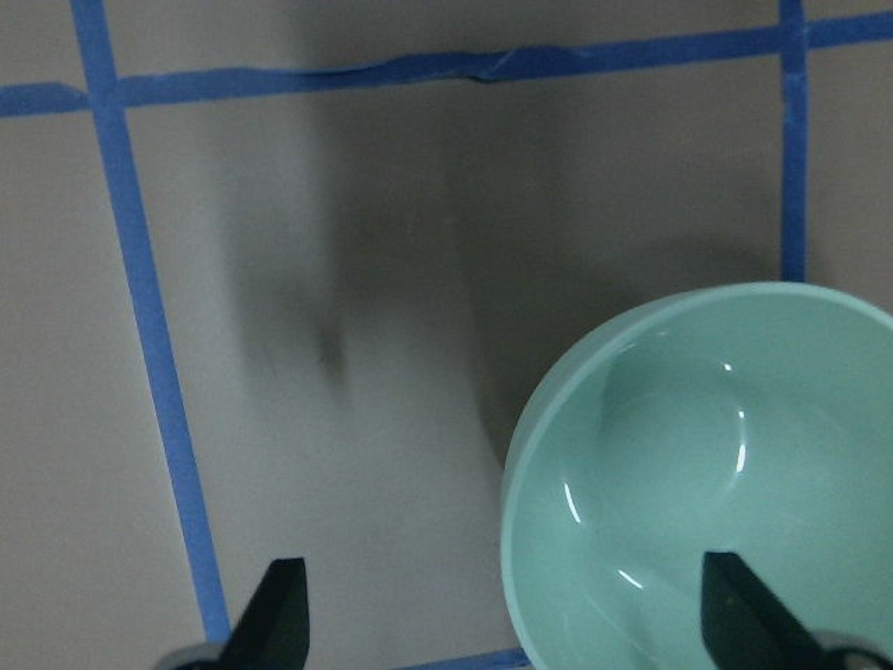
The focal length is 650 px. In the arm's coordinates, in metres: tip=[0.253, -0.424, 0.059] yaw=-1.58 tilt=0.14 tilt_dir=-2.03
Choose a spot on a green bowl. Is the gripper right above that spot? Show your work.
Green bowl: at (717, 419)
Spot straight below the gripper: (463, 470)
Offset right in the picture ≈ 0.090 m
Offset up in the picture ≈ 0.015 m
Picture right, in the arm's axes = (cos(yaw), sin(yaw)) = (cos(-1.58), sin(-1.58)) = (-0.009, -1.000)
Picture up, in the arm's axes = (-sin(yaw), cos(yaw)) = (1.000, -0.009)
Move = offset right × picture right + offset up × picture up = 0.090 × (-0.009, -1.000) + 0.015 × (1.000, -0.009) = (0.014, -0.090) m
Goal = tip + move = (0.253, -0.424) + (0.014, -0.090) = (0.267, -0.514) m
Length of the move = √(0.014² + (-0.090)²) = 0.091 m
Lined up (within 0.02 m)? 0.091 ≥ 0.02, so no
